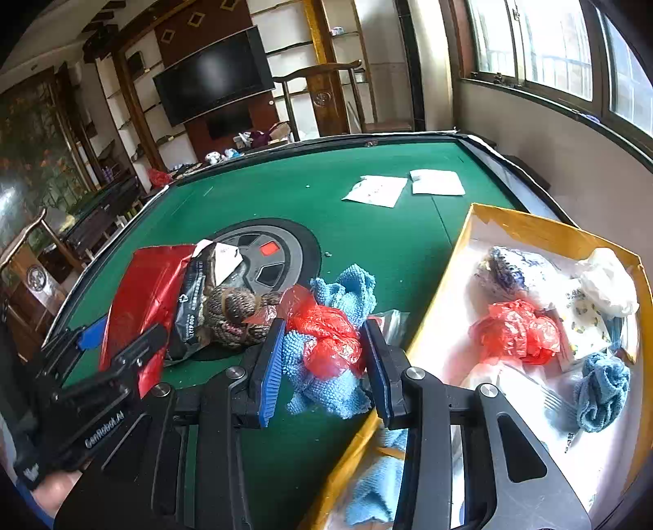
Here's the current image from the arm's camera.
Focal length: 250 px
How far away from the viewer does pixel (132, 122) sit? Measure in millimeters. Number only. 1872
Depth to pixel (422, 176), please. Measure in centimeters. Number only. 35.5
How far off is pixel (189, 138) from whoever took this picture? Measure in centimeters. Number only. 212.9
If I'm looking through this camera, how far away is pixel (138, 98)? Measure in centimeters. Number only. 173.6
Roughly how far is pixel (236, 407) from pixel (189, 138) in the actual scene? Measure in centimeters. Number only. 284.7
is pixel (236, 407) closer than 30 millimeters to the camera no
